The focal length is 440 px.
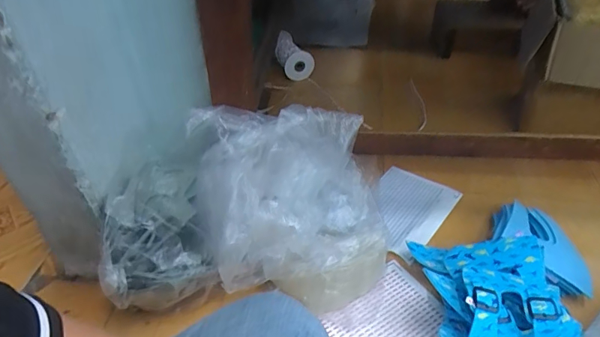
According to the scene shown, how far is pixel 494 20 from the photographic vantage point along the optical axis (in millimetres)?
1203

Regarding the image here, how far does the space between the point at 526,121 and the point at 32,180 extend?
87.4cm

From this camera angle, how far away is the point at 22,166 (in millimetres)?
532

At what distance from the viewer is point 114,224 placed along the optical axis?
1.929 ft

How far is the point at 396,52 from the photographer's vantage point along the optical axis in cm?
129.3

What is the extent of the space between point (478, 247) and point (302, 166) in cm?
26.8

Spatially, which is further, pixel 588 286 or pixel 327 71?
pixel 327 71

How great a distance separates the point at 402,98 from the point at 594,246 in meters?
0.58

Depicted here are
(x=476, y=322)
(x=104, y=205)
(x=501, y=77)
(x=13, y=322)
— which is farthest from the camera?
(x=501, y=77)

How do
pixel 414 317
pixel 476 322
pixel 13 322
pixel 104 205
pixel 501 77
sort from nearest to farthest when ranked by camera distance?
pixel 13 322, pixel 476 322, pixel 104 205, pixel 414 317, pixel 501 77

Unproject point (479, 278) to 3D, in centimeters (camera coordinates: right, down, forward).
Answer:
(22.8, 14.1, 55.6)

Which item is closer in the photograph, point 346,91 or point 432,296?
point 432,296

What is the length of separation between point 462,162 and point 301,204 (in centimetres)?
43.7

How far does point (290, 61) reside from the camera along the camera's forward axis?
3.766ft

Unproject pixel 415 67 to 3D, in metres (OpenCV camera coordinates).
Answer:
(0.325, -0.285, 1.226)

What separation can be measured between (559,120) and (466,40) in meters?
0.43

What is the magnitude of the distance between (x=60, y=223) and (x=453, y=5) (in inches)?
43.43

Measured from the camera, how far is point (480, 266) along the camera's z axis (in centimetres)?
59.1

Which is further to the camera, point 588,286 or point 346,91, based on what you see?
point 346,91

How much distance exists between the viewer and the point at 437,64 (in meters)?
1.21

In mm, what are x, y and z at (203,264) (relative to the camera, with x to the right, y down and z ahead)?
(-133, 133, 606)

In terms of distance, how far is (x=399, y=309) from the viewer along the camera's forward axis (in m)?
0.64

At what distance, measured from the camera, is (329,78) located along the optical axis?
1.28 m
